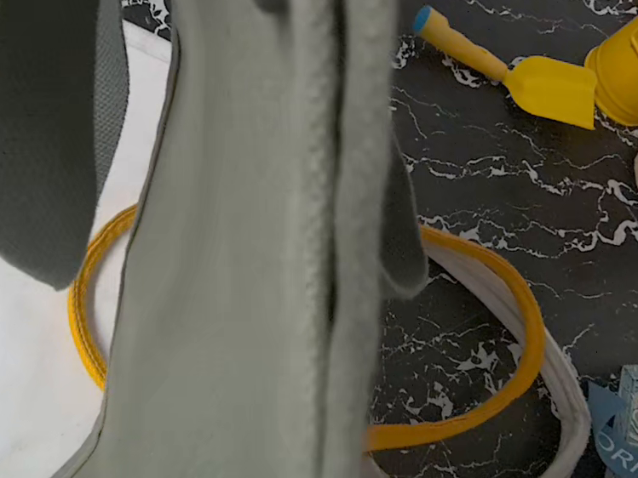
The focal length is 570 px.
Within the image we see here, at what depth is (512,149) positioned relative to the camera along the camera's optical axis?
0.53 m

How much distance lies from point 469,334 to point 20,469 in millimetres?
323

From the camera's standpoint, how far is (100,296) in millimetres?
352

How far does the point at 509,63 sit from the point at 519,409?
0.31 meters

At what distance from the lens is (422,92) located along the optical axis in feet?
1.69

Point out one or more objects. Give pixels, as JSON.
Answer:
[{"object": "bag", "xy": [224, 224]}]

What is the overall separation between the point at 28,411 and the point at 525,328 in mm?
343

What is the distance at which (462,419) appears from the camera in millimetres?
412

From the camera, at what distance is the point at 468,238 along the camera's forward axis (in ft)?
1.60

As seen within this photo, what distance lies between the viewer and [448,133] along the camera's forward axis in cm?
51.2

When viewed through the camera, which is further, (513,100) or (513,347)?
(513,100)

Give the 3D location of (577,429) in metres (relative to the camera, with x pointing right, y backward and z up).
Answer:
(0.197, -0.447, -0.135)

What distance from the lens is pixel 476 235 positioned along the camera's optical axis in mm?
491

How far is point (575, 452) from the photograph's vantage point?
0.43m

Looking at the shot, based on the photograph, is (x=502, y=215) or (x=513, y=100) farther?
(x=513, y=100)

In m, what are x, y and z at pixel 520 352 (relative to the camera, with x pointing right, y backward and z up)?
(0.165, -0.475, -0.086)

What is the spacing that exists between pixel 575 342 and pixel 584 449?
3.15 inches
